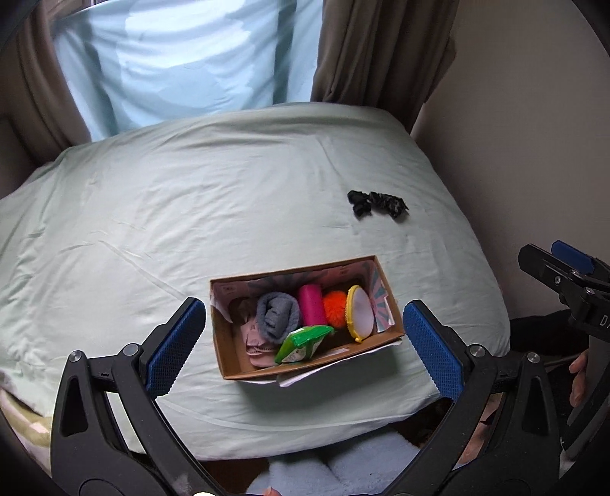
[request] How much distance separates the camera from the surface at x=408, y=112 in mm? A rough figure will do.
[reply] 916 millimeters
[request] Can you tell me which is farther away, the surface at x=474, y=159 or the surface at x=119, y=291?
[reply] The surface at x=474, y=159
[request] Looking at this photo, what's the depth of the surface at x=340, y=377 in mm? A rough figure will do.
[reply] 397 millimeters
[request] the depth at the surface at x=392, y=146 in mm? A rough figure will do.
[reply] 828 millimeters
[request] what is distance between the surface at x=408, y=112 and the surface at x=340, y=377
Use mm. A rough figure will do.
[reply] 1088 millimeters
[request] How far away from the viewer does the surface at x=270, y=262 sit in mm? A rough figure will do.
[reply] 519 millimeters
